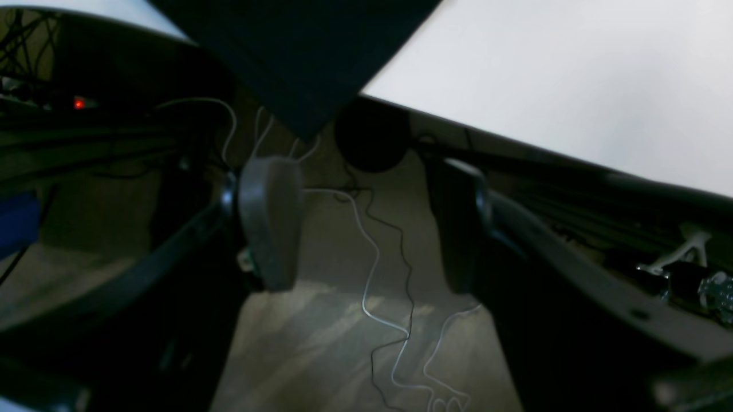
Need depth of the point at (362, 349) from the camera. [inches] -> ~44.9 inches
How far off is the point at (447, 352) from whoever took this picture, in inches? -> ~48.7 inches
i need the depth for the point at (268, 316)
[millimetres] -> ~1020 millimetres
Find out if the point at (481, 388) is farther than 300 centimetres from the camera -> no
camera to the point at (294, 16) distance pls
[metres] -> ~0.149 metres
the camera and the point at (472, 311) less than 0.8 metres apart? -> no
